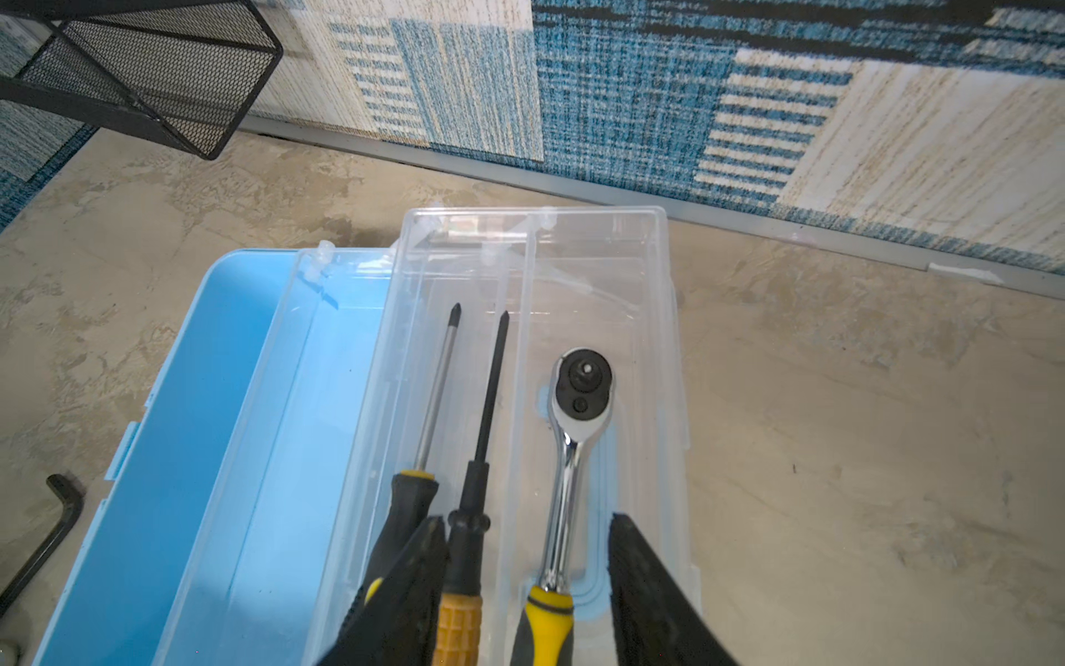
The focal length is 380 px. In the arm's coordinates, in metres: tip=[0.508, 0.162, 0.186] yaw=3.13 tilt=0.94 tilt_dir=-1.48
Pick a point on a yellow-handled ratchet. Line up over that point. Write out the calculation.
Yellow-handled ratchet: pixel (570, 461)
Where the gripper would land: (541, 538)
Error right in the picture ≈ 0.013 m
Error up in the picture ≈ 0.025 m
Picture right, in the arm's axes = (cos(yaw), sin(yaw)) = (cos(3.13), sin(3.13)) = (-1.000, 0.012)
Picture up, in the arm's axes = (-sin(yaw), cos(yaw)) = (-0.012, -1.000)
Move = error right × picture right + error up × picture up = 0.013 × (-1.000, 0.012) + 0.025 × (-0.012, -1.000) = (-0.013, -0.025) m
New position = tip + move = (0.508, 0.162) + (-0.013, -0.025) = (0.495, 0.137) m
Length of the move = √((-0.013)² + (-0.025)²) = 0.028 m
Lined up before the move (within 0.02 m)? 0.028 ≥ 0.02, so no
